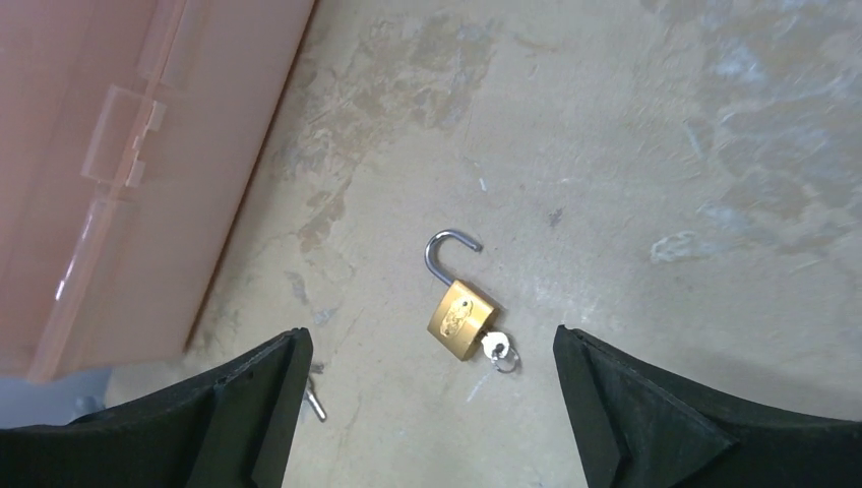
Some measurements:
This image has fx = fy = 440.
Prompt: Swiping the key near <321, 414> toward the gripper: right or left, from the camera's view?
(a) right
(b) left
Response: a

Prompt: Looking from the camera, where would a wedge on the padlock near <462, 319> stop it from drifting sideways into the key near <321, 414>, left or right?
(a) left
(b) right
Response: a

